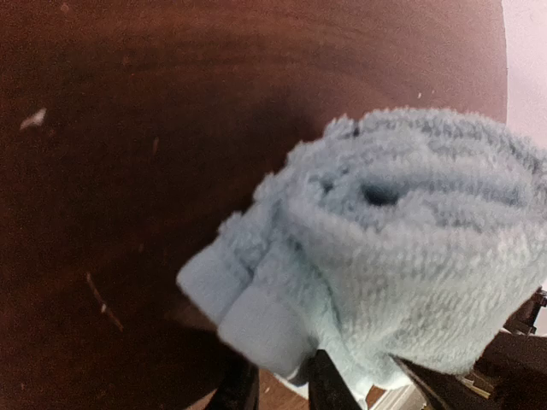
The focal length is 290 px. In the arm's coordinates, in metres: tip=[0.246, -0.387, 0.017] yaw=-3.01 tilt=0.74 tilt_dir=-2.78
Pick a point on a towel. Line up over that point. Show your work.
Towel: at (394, 241)
Spot straight below the gripper: (266, 348)
Gap right in the picture ≈ 0.001 m
Gap up in the picture ≈ 0.055 m
Picture right, in the arm's axes = (cos(yaw), sin(yaw)) = (cos(-3.01), sin(-3.01)) = (-0.991, -0.131)
Picture up, in the arm's axes = (-sin(yaw), cos(yaw)) = (0.131, -0.991)
Move = gap right * picture right + gap up * picture up = 0.001 * (-0.991, -0.131) + 0.055 * (0.131, -0.991) = (0.006, -0.055) m
New position = tip + move = (0.246, -0.387) + (0.006, -0.055) = (0.252, -0.442) m
Distance to move = sqrt(0.006^2 + (-0.055)^2) = 0.055 m
Lined up already (within 0.02 m)? 0.055 >= 0.02, so no
